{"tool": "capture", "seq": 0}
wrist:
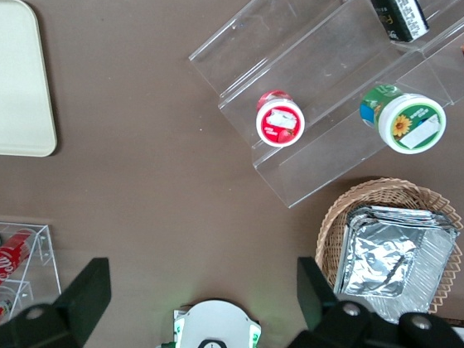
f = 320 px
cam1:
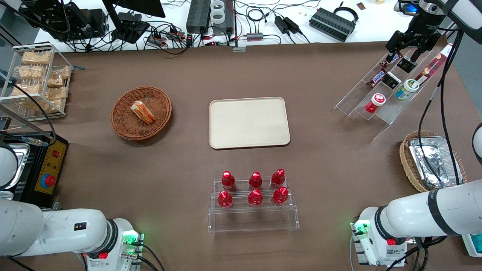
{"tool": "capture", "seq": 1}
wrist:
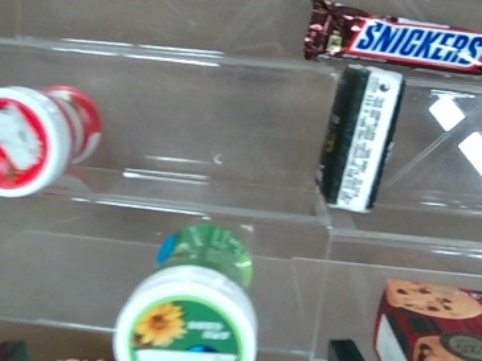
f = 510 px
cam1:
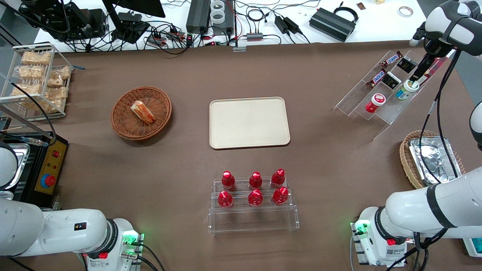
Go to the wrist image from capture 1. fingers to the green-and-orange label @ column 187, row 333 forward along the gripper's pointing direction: 0.039 meters
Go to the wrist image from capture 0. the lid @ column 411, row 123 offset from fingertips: right: 0.181 meters; up: 0.060 meters; forward: 0.147 meters
